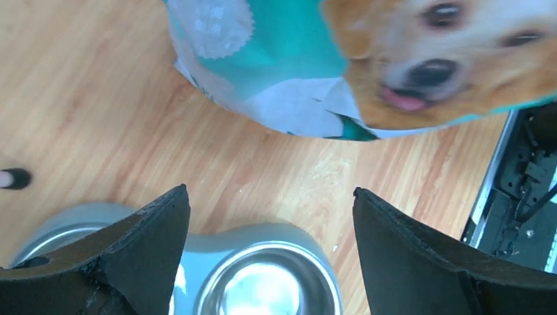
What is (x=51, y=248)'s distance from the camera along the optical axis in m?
0.29

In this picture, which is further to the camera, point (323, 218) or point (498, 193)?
point (498, 193)

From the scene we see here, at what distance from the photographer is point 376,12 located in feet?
0.44

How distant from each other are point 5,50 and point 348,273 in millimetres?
416

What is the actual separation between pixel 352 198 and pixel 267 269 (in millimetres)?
124

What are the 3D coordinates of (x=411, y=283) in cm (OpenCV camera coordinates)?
(3.3, 3.1, 9.0)

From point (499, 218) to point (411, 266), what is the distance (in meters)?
0.43

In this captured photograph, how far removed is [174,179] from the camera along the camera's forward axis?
0.36 meters

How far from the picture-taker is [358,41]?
151mm

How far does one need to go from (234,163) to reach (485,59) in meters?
0.27

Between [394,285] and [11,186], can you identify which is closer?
[394,285]

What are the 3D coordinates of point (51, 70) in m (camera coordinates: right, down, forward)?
(-0.224, -0.086, 0.347)

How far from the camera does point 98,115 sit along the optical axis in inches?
13.90

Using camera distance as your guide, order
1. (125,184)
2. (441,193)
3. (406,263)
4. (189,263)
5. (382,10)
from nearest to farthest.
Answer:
(406,263), (382,10), (189,263), (125,184), (441,193)

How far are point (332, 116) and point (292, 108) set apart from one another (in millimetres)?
26

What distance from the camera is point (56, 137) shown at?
1.124 feet

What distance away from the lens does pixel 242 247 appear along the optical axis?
32.1cm

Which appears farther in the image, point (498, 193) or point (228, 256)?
point (498, 193)

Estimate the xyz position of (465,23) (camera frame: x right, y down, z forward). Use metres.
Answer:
(0.070, -0.050, 0.135)

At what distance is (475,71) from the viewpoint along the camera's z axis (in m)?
0.16

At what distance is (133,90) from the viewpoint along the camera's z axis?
1.192 feet

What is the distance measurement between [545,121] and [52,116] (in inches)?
21.67

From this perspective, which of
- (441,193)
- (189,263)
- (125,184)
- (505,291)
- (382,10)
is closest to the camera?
(505,291)
